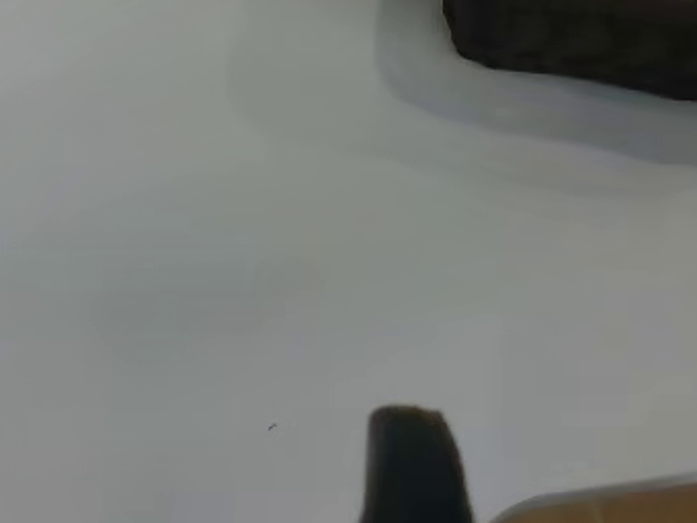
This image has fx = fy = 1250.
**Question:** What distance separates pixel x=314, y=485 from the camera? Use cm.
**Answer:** Approximately 47.5 cm

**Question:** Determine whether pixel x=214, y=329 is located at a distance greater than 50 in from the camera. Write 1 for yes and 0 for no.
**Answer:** 0

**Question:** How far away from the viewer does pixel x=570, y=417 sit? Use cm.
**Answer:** Approximately 49.4 cm

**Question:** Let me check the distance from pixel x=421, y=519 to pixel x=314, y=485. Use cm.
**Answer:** Approximately 37.7 cm

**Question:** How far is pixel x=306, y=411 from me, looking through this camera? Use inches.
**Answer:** Approximately 19.1 in

